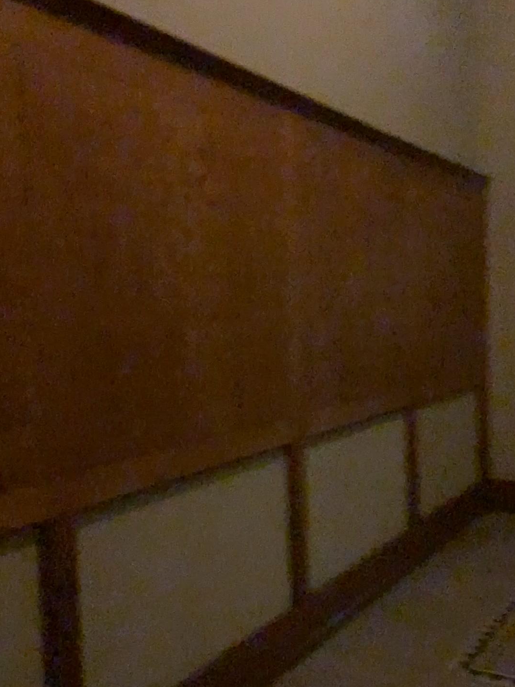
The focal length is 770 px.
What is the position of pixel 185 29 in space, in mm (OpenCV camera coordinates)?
(-247, -1073, 2667)

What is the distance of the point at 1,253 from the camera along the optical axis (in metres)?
1.93

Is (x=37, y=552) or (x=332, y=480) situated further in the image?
(x=332, y=480)

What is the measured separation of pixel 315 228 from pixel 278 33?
82 centimetres

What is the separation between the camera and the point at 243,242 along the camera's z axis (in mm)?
2917

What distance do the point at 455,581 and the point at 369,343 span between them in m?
1.27

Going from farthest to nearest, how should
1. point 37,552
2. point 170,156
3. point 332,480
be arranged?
point 332,480 > point 170,156 > point 37,552

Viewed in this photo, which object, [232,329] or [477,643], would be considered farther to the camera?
[477,643]

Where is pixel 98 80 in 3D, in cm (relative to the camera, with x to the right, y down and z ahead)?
(-46, -76, 224)

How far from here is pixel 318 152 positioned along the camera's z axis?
3.46 m

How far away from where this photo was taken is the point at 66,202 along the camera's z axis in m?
2.12

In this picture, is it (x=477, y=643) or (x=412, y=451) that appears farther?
(x=412, y=451)

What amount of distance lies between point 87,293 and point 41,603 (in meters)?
0.85

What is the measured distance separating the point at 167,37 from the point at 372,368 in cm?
205

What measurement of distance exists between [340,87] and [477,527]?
2.83 m

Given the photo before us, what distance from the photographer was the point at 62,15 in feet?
6.88

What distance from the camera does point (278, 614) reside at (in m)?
3.19

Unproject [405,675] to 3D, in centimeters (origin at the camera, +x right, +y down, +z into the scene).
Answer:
(56, 125, 289)

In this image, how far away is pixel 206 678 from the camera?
2.70 metres

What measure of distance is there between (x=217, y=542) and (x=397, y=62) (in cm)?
292

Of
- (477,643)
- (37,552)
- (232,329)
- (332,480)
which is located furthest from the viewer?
(332,480)

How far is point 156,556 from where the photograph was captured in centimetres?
250

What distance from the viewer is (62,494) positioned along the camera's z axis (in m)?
2.12
